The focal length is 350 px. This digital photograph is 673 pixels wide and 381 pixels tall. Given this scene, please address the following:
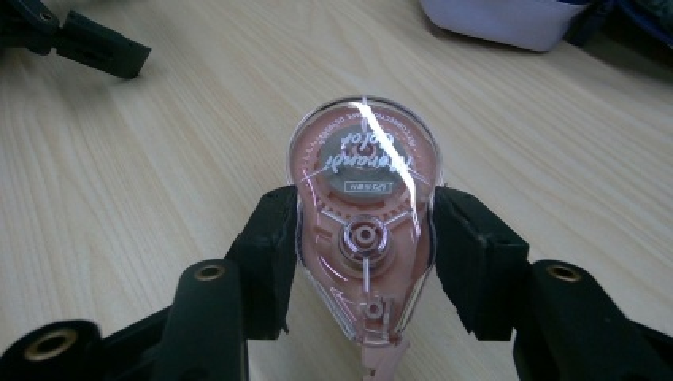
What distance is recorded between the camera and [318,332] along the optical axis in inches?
5.44

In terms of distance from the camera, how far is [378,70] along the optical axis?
0.712 feet

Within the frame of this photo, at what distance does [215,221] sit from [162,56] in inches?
5.14

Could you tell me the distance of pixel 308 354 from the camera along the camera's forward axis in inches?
5.28

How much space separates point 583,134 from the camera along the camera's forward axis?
0.631ft

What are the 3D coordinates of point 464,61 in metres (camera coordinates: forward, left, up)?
(0.222, -0.083, 0.083)

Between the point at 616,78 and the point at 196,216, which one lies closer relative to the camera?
the point at 196,216

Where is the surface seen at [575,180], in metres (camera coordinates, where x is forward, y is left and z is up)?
(0.177, -0.124, 0.005)

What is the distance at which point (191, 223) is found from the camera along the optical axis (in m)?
0.162

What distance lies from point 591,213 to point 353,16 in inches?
7.57

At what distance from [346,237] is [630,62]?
25.3cm

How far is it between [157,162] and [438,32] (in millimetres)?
198

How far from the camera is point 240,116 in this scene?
7.75 inches

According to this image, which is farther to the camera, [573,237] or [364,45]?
[364,45]

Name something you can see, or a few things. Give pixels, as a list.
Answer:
- clear pink correction tape dispenser (364, 230)

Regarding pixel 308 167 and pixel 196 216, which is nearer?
pixel 308 167

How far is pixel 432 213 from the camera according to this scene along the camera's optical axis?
9.2 centimetres

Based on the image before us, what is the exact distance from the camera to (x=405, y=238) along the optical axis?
0.284 feet
